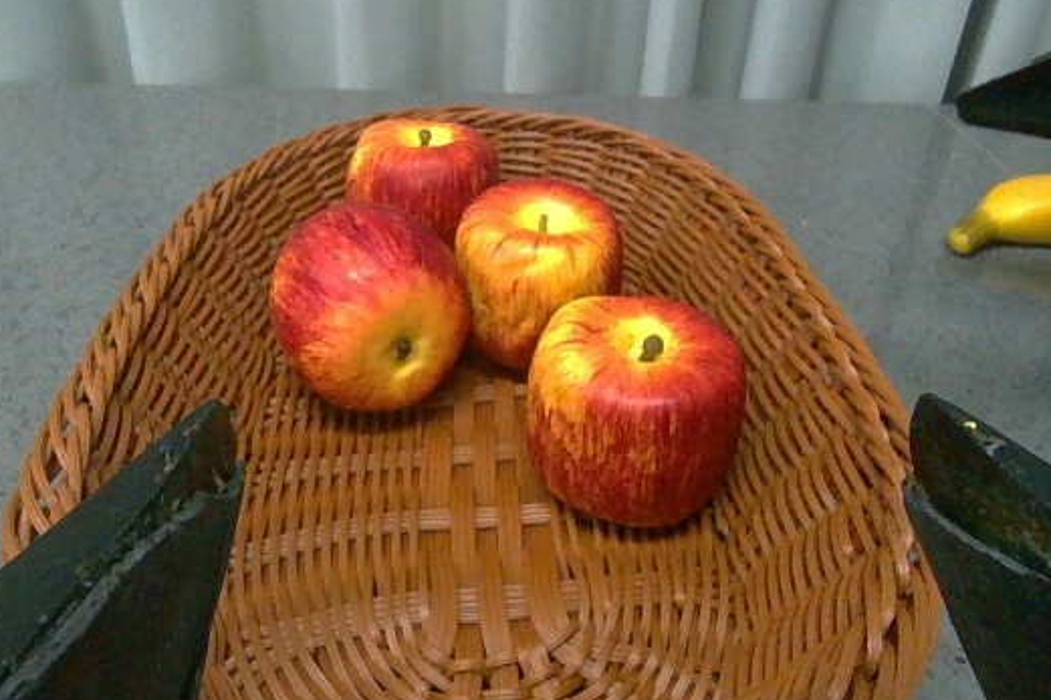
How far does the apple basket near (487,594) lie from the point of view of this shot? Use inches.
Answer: Approximately 9.4 in.
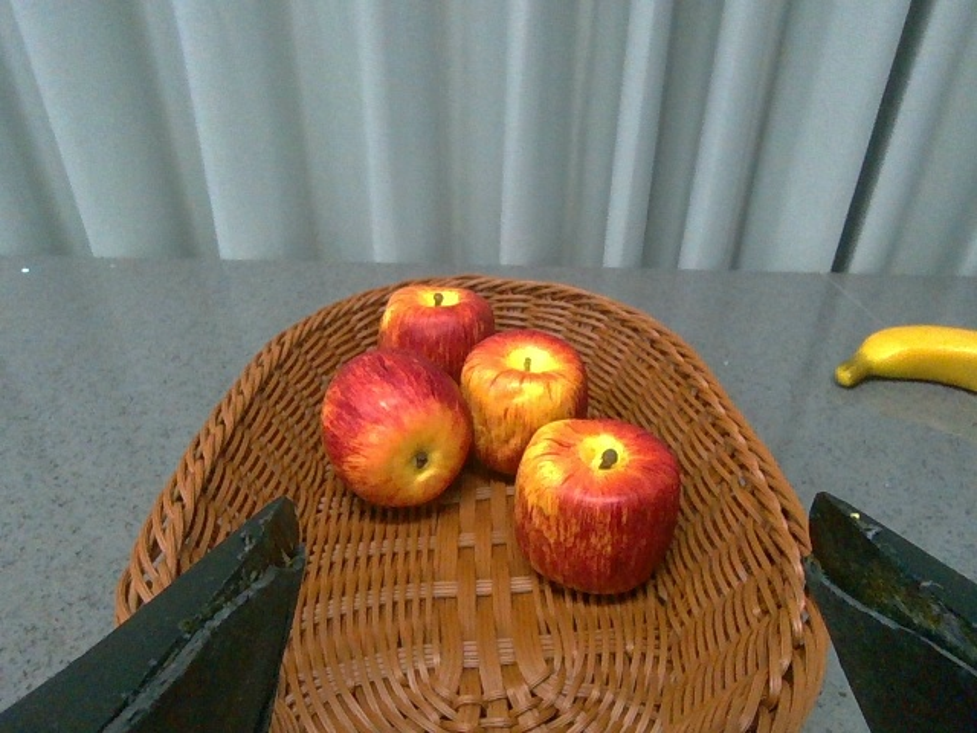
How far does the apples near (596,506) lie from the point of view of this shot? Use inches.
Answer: Approximately 9.0 in.
